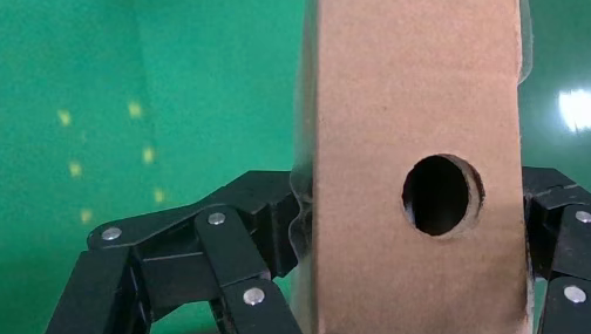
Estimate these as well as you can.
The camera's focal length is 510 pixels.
- Find the distance between the surface at [258, 13] and the camera. (in centimeters) Tell me briefly.
- 66.4 centimeters.
- Find the distance between the surface at [252, 76] and the camera. (in centimeters) Tell me briefly.
- 64.4 centimeters.
- Find the distance between the surface at [280, 102] and the camera. (in centimeters) Tell me briefly.
- 64.1 centimeters.
- Find the distance between the surface at [557, 24] and the camera. (in centimeters) Tell me briefly.
- 70.9 centimeters.
- Find the distance between the surface at [589, 84] and the camera. (in centimeters) Tell me briefly.
- 69.8 centimeters.
- Find the distance between the surface at [246, 43] and the camera. (in centimeters) Tell me briefly.
- 65.3 centimeters.
- Distance of the surface at [572, 102] from the lens in centimeters? Tell me briefly.
- Looks like 69.0 centimeters.
- How long would a straight line from the surface at [589, 84] to the surface at [252, 76] be in centimeters? Tell me briefly.
- It comes to 49.1 centimeters.
